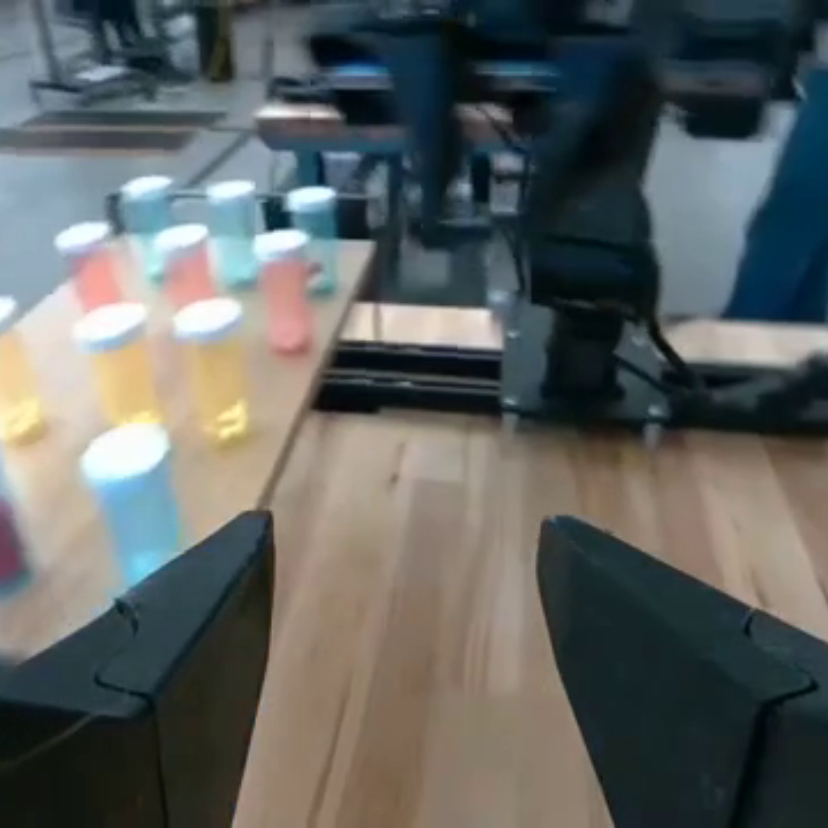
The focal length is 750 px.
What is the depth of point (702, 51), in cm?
29.4
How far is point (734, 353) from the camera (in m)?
0.643
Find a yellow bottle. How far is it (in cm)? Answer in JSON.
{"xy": [205, 323], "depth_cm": 30.8}
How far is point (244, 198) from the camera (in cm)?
44.1
